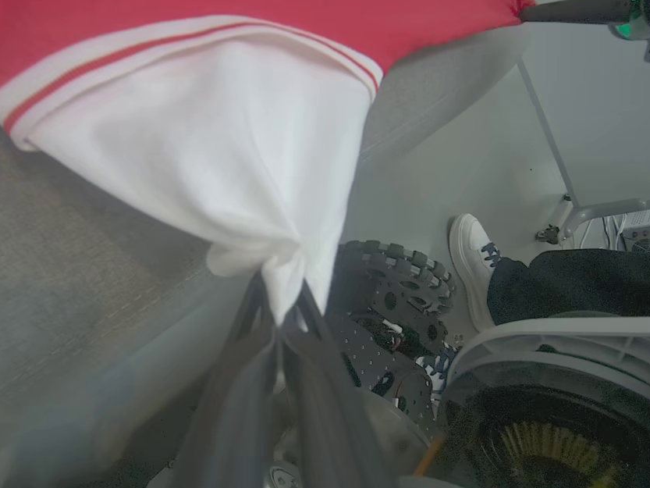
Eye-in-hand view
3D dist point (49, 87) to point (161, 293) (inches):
3.6
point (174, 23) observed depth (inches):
6.0
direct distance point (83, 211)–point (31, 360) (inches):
2.3
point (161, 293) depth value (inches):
6.7
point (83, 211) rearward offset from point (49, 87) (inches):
1.0
